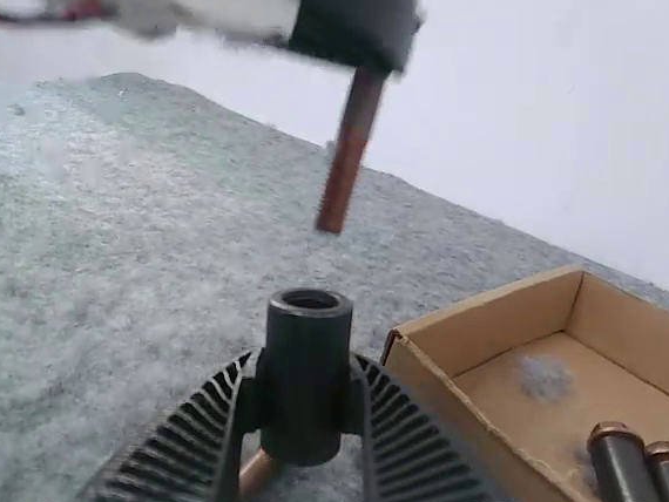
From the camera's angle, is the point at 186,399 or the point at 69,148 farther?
the point at 69,148

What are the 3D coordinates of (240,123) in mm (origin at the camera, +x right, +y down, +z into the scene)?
(-102, -138, 576)

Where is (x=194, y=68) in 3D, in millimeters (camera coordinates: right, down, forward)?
(-169, -220, 643)

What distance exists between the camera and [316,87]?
0.537 metres

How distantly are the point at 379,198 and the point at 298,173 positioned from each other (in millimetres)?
76

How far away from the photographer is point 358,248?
35.3 centimetres

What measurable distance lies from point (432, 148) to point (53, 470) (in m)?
0.386

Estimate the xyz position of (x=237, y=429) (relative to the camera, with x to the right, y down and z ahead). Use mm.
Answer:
(-18, 34, 100)

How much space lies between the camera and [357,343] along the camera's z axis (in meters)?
0.258

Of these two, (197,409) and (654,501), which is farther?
(654,501)

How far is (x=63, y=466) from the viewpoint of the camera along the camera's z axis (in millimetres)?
171

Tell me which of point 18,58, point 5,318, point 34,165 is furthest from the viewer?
point 18,58

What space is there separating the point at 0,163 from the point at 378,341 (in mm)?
294

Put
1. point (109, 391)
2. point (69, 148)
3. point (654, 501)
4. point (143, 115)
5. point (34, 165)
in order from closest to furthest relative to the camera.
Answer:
point (654, 501)
point (109, 391)
point (34, 165)
point (69, 148)
point (143, 115)

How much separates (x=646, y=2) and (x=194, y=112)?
0.428m

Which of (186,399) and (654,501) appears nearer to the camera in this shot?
(186,399)

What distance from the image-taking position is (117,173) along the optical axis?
0.393 meters

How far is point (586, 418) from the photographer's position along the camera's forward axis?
0.235 meters

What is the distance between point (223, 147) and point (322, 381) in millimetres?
412

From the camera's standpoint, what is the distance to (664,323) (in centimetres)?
25.6

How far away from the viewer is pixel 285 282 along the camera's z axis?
0.297 m

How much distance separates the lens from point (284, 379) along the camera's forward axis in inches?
4.48

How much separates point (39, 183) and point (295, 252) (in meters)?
0.177
